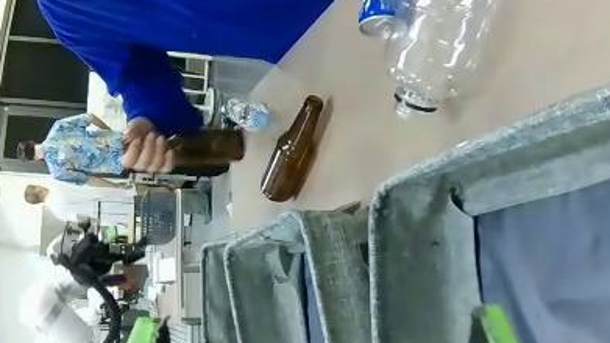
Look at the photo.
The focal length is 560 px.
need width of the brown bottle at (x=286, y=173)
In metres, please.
about 0.055 metres

